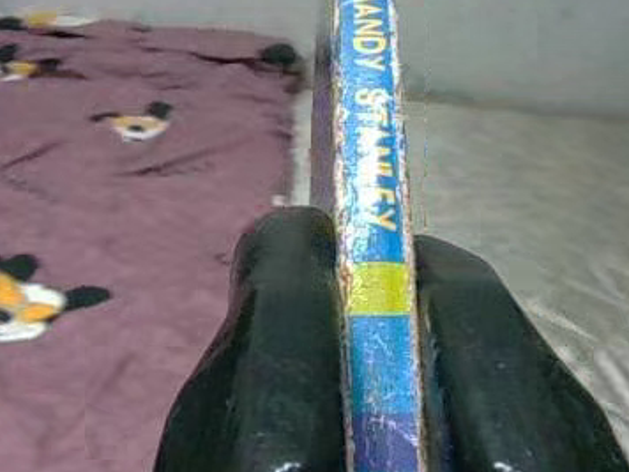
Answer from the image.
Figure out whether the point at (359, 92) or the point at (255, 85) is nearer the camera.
the point at (359, 92)
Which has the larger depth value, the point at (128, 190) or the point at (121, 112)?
the point at (121, 112)
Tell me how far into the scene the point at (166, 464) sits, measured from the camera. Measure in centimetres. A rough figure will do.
7 centimetres
